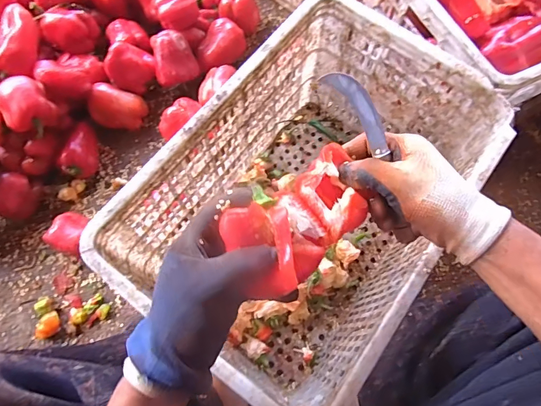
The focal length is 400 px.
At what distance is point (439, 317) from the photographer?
50.3cm

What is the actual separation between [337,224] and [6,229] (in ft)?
2.40

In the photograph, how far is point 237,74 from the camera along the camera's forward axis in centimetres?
54.0

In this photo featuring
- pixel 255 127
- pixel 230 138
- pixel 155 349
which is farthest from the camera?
pixel 255 127

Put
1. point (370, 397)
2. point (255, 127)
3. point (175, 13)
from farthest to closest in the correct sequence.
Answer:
1. point (175, 13)
2. point (255, 127)
3. point (370, 397)

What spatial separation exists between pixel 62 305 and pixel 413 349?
0.61 m

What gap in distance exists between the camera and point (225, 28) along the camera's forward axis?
2.687 feet

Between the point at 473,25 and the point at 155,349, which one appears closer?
the point at 155,349

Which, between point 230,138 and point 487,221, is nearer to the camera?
point 487,221

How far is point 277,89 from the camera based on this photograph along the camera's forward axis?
26.18 inches

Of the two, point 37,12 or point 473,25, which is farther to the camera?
point 37,12

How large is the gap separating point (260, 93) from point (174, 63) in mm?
254

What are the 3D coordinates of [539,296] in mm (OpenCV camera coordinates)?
(212, 73, 309)

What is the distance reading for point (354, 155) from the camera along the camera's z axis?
0.39 meters

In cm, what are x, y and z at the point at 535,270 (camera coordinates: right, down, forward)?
(20.8, 5.3, 30.7)

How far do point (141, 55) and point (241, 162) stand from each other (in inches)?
12.21

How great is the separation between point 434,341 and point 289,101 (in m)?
0.47

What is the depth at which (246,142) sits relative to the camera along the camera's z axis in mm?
700

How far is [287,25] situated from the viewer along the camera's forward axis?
55.5 centimetres

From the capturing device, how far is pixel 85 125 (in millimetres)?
804

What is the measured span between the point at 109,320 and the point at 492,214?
2.168ft

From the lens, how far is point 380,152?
0.37m

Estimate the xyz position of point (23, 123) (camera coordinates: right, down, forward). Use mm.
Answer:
(-430, -140, 696)
